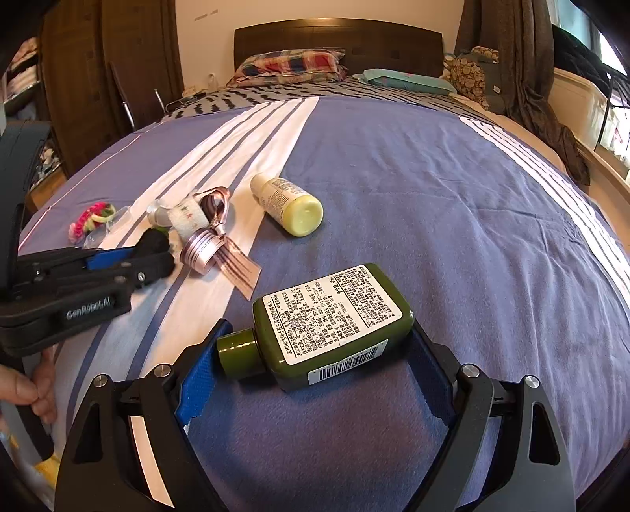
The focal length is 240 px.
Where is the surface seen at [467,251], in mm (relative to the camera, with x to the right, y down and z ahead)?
(114, -6, 155)

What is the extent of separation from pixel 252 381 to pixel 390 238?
129mm

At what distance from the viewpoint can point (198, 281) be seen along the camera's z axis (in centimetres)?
15.1

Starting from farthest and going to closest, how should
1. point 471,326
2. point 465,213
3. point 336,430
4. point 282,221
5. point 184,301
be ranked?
point 465,213 → point 282,221 → point 184,301 → point 471,326 → point 336,430

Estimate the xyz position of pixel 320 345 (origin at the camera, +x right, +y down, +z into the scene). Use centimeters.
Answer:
(0.2, 3.2, 8.6)

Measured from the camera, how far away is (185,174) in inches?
11.37

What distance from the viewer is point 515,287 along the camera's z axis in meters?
0.13

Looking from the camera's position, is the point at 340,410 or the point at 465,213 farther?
the point at 465,213

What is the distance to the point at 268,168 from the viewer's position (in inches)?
10.40

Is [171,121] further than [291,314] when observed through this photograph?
Yes

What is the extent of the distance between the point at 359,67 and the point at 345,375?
1787 millimetres

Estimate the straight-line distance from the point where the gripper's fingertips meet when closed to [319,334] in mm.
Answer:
41

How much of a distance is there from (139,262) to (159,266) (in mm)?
16

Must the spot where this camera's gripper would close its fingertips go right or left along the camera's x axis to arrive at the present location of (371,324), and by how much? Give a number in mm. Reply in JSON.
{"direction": "right", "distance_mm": 22}

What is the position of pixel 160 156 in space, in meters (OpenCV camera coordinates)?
(-0.302, -0.203, 0.376)

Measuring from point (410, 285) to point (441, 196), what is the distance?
13.2cm

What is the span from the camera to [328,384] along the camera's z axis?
100mm

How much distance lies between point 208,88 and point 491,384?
2.21 m

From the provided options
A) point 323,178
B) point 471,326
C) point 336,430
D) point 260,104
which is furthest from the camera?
point 260,104

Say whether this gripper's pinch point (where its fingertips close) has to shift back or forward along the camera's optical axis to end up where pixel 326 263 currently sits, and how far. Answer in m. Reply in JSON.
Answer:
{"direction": "forward", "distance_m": 0.026}

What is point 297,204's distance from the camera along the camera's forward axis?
0.16m

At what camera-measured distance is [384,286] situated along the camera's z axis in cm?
10.4

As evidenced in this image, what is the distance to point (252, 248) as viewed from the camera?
17.1 centimetres

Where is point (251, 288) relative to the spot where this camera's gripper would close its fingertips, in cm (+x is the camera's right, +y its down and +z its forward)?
(-3.9, -1.9, 1.5)

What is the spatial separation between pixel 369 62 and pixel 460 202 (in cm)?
162.4

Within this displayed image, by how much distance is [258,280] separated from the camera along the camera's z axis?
0.486 feet

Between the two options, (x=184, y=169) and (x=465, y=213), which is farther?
(x=184, y=169)
